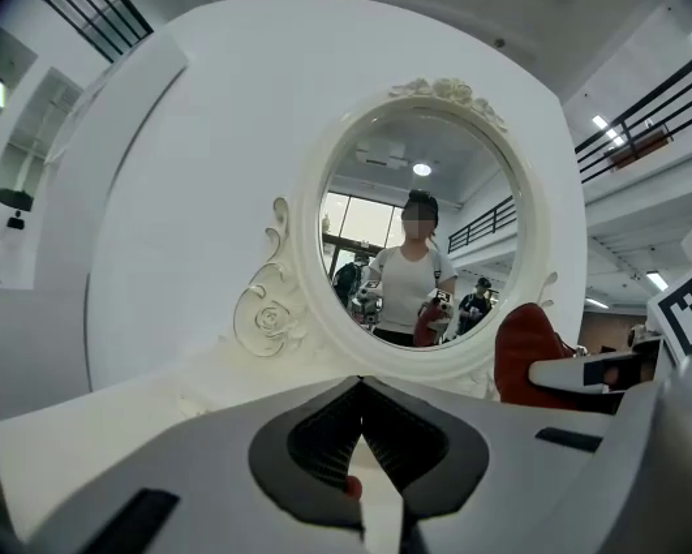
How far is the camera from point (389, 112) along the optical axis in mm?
378

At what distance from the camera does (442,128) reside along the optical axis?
1.268 feet

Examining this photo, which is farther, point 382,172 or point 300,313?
point 382,172

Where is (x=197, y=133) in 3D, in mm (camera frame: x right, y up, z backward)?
(-444, 423, -434)

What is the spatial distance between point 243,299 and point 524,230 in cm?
60.9

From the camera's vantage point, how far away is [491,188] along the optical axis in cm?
37.1

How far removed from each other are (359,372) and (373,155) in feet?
1.479

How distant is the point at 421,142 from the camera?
0.398 metres

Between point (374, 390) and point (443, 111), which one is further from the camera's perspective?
point (443, 111)

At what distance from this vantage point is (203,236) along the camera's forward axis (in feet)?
1.285

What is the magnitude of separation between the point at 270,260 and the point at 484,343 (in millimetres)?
432

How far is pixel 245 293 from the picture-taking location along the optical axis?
0.357 metres

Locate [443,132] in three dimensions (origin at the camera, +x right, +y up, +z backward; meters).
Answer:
(0.235, 0.358, -0.388)

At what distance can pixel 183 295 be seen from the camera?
1.276ft

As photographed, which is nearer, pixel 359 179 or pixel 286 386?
pixel 286 386

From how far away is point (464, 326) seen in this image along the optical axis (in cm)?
34.9

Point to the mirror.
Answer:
(415, 263)

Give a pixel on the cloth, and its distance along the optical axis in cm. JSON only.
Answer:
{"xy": [528, 355], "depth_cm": 14.7}

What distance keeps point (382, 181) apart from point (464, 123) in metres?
0.278
